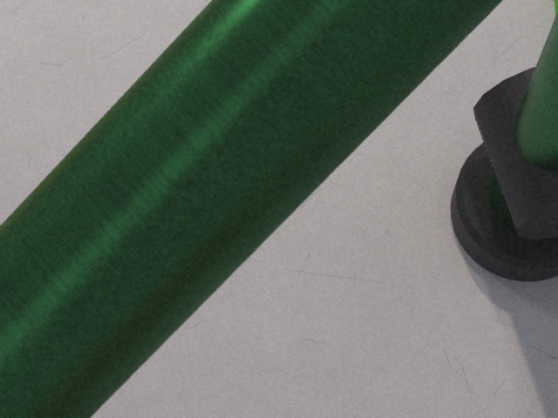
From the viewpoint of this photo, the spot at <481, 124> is 0.719 m away.
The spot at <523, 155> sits 0.683 m from the camera.
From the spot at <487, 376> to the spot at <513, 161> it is 0.157 m.
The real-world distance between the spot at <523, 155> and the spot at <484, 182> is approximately 0.100 m.
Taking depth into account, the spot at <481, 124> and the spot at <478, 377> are 0.167 m apart.
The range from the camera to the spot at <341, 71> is 0.304 m.
